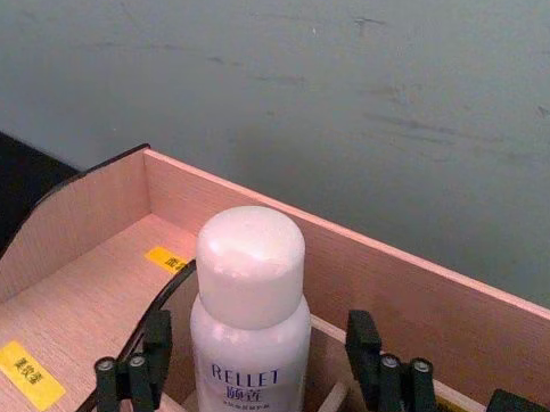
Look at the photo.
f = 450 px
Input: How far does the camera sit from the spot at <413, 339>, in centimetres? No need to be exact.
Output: 24 centimetres
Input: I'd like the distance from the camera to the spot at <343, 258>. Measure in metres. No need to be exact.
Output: 0.24 metres
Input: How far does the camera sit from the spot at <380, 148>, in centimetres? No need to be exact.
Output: 31 centimetres
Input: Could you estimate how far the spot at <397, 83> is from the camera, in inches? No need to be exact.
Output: 11 inches
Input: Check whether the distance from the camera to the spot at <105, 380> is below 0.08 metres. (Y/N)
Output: N
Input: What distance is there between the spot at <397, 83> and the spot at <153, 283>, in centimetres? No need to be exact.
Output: 20 centimetres
